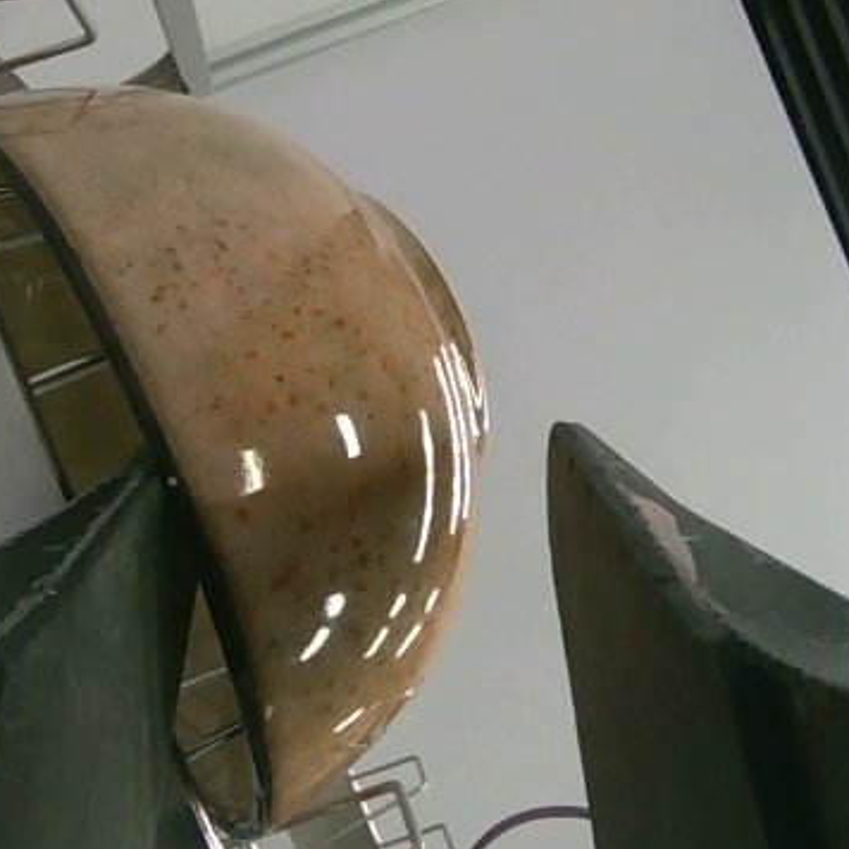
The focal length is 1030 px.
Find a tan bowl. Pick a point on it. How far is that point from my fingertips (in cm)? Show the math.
Where the fingertips would meet: pixel (369, 437), depth: about 14.9 cm
Tan bowl: pixel (265, 292), depth: about 13.4 cm
Ahead = object depth - fingertip depth = 13.4 - 14.9 = -1.5 cm
Right of the fingertips: about -1.3 cm
Down from the fingertips: about -2.1 cm
Straight-line distance = sqrt(ahead^2 + right^2 + down^2) = sqrt((-1.5)^2 + (-1.3)^2 + (-2.1)^2) = 2.9 cm
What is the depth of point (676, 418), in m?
0.934
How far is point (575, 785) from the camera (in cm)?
91.7
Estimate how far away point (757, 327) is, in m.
0.945
